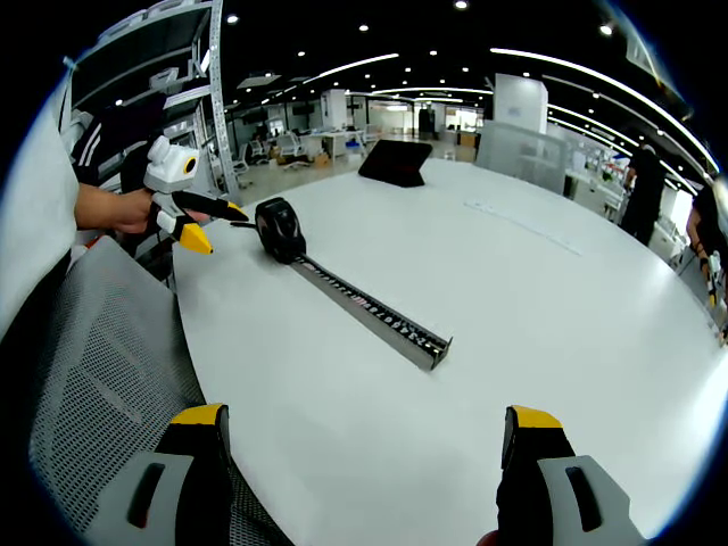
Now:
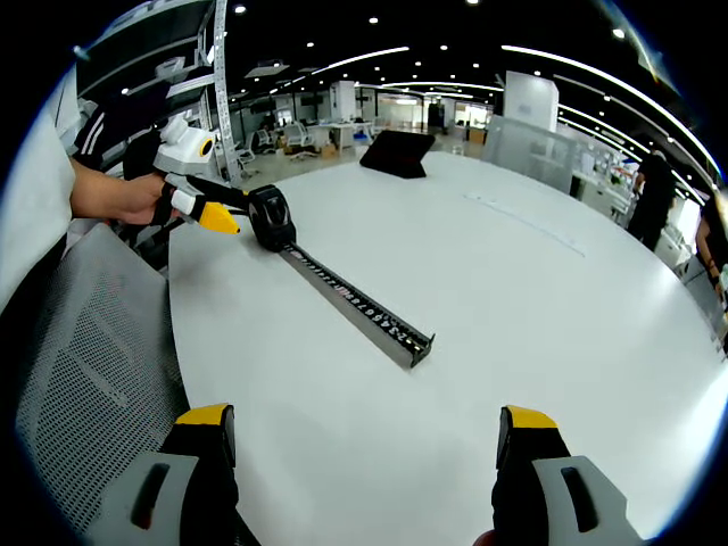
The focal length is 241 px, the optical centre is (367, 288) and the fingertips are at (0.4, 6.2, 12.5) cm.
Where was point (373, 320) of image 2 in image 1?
[392, 327]
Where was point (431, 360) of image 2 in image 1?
[449, 361]
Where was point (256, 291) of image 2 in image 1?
[267, 301]
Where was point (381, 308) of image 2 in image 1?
[399, 316]
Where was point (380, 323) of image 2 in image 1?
[399, 330]
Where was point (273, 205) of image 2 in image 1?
[284, 218]
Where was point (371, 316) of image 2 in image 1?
[390, 323]
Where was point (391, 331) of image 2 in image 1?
[411, 336]
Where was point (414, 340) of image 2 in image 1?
[433, 344]
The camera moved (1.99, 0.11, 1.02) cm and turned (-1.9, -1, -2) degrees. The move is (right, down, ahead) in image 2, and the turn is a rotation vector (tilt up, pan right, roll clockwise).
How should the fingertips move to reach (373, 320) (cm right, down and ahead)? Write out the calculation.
Same point in image 1: (392, 327)
Lens distortion: small
With the camera's turn undone = (392, 327) rotated by (1.9, 1, 2) degrees = (395, 320)
Shift in x = 395 − 373 = 22 px
Pixels from centre = 395 − 367 = 28 px
Depth = (focal length × move right − pixels from centre × move ahead) ÷ shift = (241 × 1.99 − 28 × 1.02) ÷ 22 = (479.59 − 28.56) ÷ 22 = 451.03 ÷ 22 = 20.5 cm
Right of the camera = (x − centre x) × depth ÷ focal length = (373 − 367) × 20.5 ÷ 241 = 0.5 cm
Down from the camera = (y − centre y) × depth ÷ focal length = (320 − 288) × 20.5 ÷ 241 = 2.7 cm
From the fingertips = (right, down, depth) − fingertips = (0.5, 2.7, 20.5) − (0.4, 6.2, 12.5) = (0.1, -3.5, 8.0) cm
Would the fingertips close on that exact spot? no
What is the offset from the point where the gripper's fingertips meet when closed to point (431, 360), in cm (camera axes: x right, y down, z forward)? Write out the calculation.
Same point in image 1: (449, 361)
Lens distortion: too large to triangulate
Depth by eye ≈ 18.8 cm
Right of the camera ≈ 5.3 cm
Down from the camera ≈ 5.9 cm
From the fingertips = (right, down, depth) − fingertips = (5.3, 5.9, 18.8) − (0.4, 6.2, 12.5) = (4.9, -0.3, 6.3) cm
Would the fingertips close on that exact spot? no
